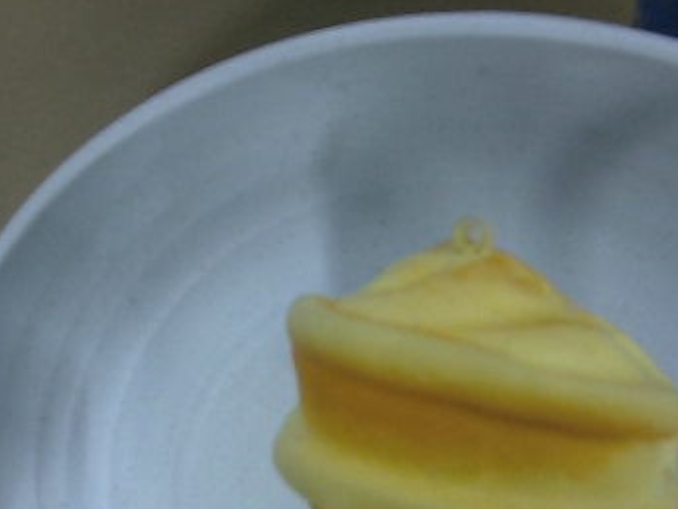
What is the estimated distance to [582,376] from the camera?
117 millimetres

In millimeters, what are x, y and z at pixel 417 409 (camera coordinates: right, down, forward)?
(10, 20, 116)

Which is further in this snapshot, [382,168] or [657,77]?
[382,168]

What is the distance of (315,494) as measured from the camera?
0.394 ft

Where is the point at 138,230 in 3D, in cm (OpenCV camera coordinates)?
(-3.5, -0.4, 15.9)

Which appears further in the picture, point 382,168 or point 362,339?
point 382,168

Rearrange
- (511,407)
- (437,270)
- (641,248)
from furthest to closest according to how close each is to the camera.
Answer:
(641,248) → (437,270) → (511,407)

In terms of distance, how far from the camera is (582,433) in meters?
0.116

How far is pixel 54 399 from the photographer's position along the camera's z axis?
0.574 feet

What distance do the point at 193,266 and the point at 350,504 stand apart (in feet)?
0.215

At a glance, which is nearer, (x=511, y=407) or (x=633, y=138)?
(x=511, y=407)

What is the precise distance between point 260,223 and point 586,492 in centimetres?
7.5

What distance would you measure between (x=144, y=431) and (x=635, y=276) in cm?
9.9

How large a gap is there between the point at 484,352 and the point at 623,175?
0.171ft

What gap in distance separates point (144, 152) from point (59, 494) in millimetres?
79

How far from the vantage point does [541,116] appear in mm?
146

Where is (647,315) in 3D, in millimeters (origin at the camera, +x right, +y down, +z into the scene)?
(55, 11, 162)

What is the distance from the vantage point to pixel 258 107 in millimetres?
143

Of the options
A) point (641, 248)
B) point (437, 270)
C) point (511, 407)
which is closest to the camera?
point (511, 407)

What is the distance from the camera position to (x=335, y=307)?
0.124 meters

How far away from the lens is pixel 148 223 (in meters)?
0.159

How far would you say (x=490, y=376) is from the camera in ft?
0.376

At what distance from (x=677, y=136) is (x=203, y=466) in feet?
0.357
